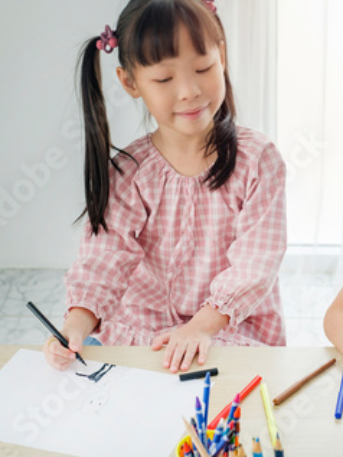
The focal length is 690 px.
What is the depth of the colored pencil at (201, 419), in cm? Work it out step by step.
Opposite edges: (198, 396), (203, 442)
True span across the view ≈ 5.4 cm
Span in pixels = √((203 - 198)² + (442 - 396)²) = 46 px
Depth = focal length · true span / span in pixels = 690 · 5.4 / 46 = 81.0 cm
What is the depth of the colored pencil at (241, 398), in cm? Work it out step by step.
Opposite edges: (208, 429), (261, 376)
True span across the view ≈ 10.6 cm
Span in pixels = √((261 - 208)² + (429 - 376)²) = 75 px
Depth = focal length · true span / span in pixels = 690 · 10.6 / 75 = 97.5 cm
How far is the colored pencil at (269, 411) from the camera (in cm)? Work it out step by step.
Opposite edges: (262, 382), (274, 445)
True span across the view ≈ 8.7 cm
Span in pixels = √((274 - 262)² + (445 - 382)²) = 64 px
Depth = focal length · true span / span in pixels = 690 · 8.7 / 64 = 93.8 cm
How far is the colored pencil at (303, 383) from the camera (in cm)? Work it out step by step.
Opposite edges: (273, 404), (336, 358)
True span across the view ≈ 11.3 cm
Span in pixels = √((336 - 273)² + (404 - 358)²) = 78 px
Depth = focal length · true span / span in pixels = 690 · 11.3 / 78 = 100.0 cm
